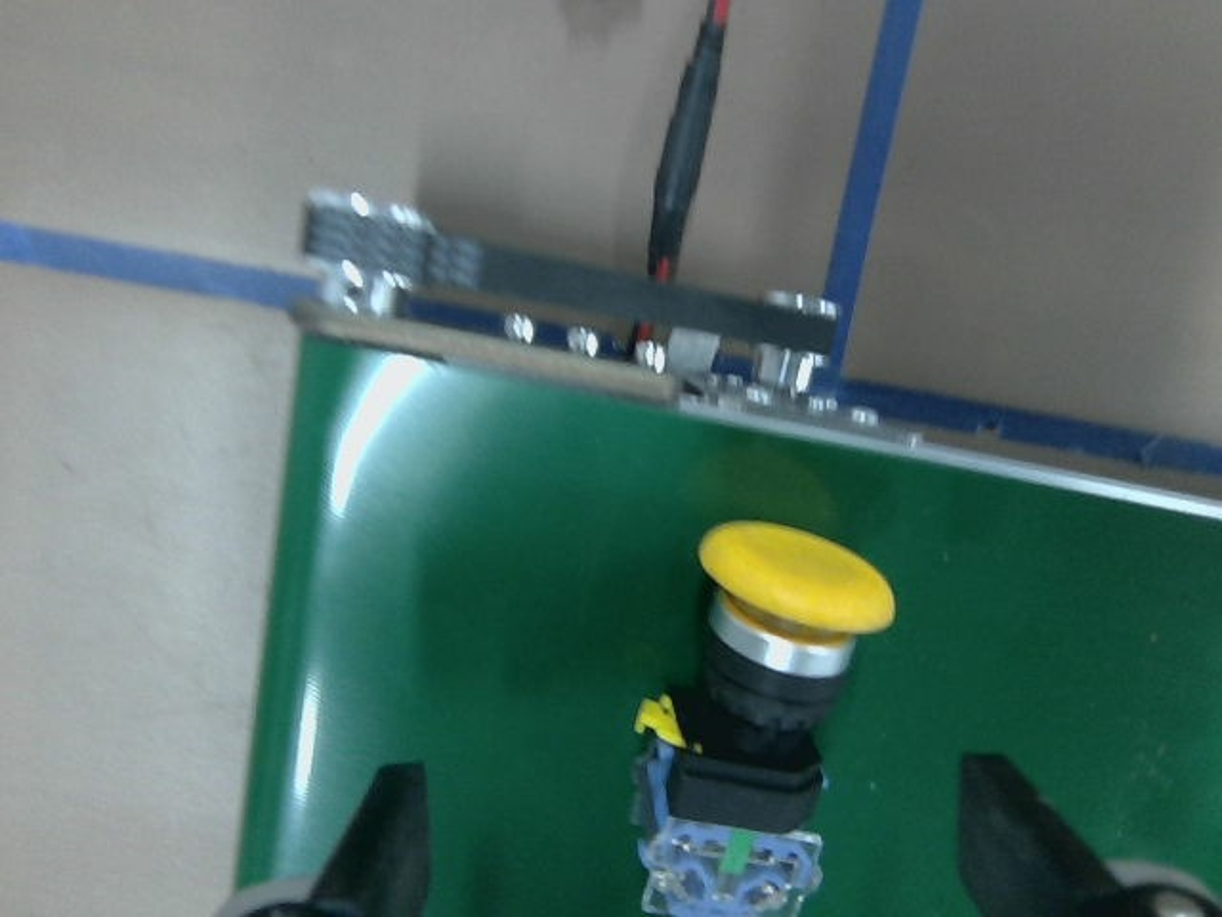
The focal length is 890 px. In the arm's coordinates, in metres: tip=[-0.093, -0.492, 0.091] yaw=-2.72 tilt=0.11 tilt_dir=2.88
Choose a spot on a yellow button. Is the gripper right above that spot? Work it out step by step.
Yellow button: at (791, 574)
Going straight down, the gripper lands at: (664, 709)
Gap right in the picture ≈ 0.026 m
Gap up in the picture ≈ 0.030 m
Picture right, in the arm's axes = (cos(yaw), sin(yaw)) = (cos(-2.72), sin(-2.72)) = (-0.912, -0.409)
Picture up, in the arm's axes = (-sin(yaw), cos(yaw)) = (0.409, -0.912)
Move = gap right * picture right + gap up * picture up = 0.026 * (-0.912, -0.409) + 0.030 * (0.409, -0.912) = (-0.011, -0.038) m
Target = tip + move = (-0.093, -0.492) + (-0.011, -0.038) = (-0.104, -0.530) m
Length of the move = sqrt((-0.011)^2 + (-0.038)^2) = 0.040 m
Lined up (within 0.02 m)? 0.040 >= 0.02, so no
